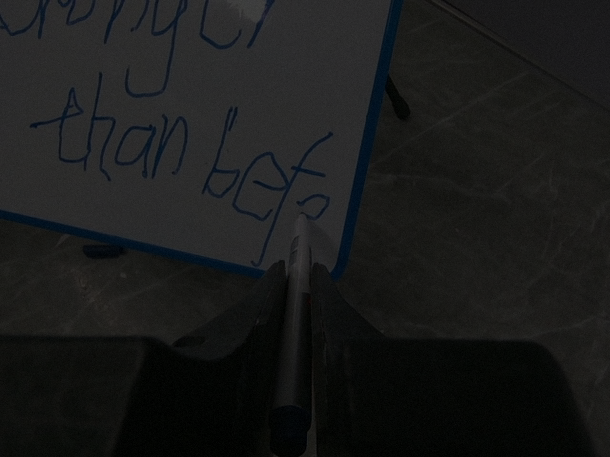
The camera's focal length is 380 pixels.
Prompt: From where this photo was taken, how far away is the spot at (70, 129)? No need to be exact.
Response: 22 cm

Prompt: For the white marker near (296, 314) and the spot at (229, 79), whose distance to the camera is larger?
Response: the spot at (229, 79)

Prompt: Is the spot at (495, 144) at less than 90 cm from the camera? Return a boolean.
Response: true

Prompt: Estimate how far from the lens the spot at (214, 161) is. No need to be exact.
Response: 21 cm

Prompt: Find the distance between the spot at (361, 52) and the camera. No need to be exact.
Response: 19 cm

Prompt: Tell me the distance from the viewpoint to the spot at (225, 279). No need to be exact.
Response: 42 cm

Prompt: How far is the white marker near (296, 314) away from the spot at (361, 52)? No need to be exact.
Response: 14 cm

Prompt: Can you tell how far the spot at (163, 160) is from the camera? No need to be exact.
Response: 21 cm

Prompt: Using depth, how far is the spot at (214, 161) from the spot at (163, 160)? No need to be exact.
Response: 3 cm

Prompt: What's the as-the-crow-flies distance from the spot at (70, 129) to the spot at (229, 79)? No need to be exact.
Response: 10 cm

